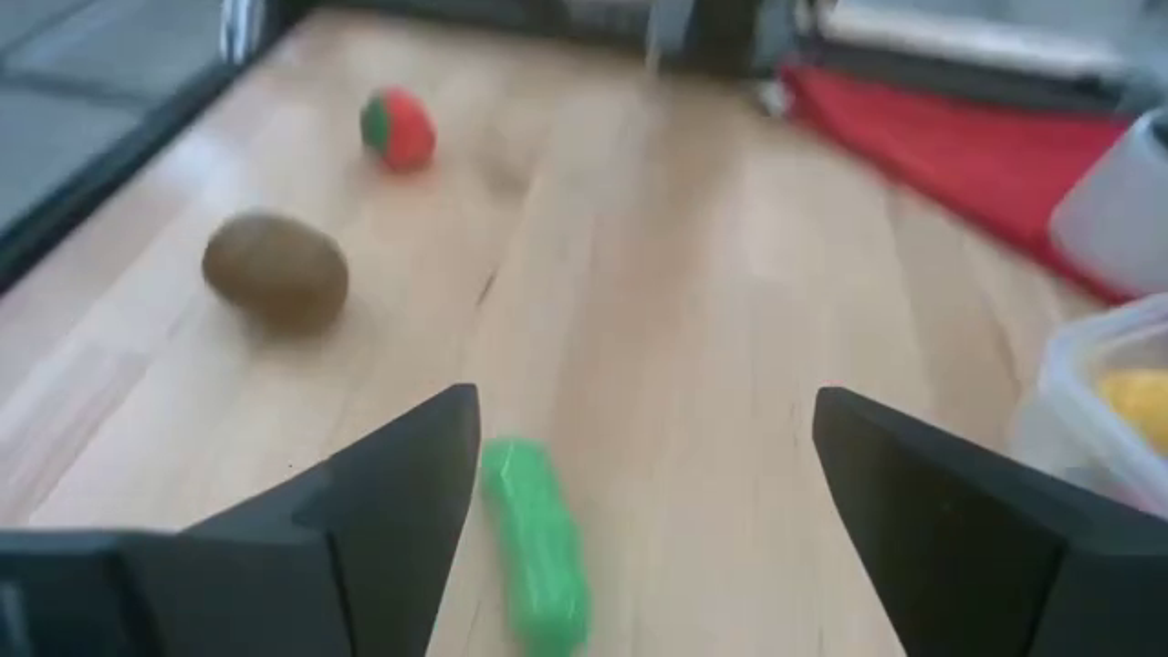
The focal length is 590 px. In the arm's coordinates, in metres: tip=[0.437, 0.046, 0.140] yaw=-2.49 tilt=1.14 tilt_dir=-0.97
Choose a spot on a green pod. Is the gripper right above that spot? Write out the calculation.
Green pod: at (550, 599)
Where the gripper would land: (575, 637)
Gap right in the image ≈ -0.009 m
Gap up in the image ≈ 0.010 m
Image right, in the arm's axes = (cos(yaw), sin(yaw)) = (cos(-2.49), sin(-2.49)) = (-0.795, -0.606)
Image up, in the arm's axes = (-sin(yaw), cos(yaw)) = (0.606, -0.795)
Move = gap right × image right + gap up × image up = -0.009 × (-0.795, -0.606) + 0.010 × (0.606, -0.795) = (0.013, -0.002) m
New position = tip + move = (0.437, 0.046) + (0.013, -0.002) = (0.450, 0.044) m
Distance to move = √(0.013² + (-0.002)²) = 0.013 m
Lined up (within 0.02 m)? 0.013 < 0.02, so yes
